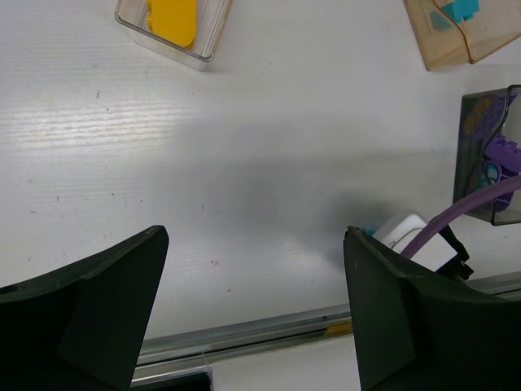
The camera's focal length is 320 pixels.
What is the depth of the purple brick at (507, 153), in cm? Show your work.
Physical span ≈ 3.0 cm
Edges: (501, 164), (513, 143)
Span in pixels = √((513 − 501)² + (164 − 143)²) = 24 px
Depth = focal length × physical span / span in pixels = 320 × 3.0 / 24 = 40.0 cm
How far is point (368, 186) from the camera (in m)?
0.396
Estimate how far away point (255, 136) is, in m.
0.351
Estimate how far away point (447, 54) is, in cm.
35.2
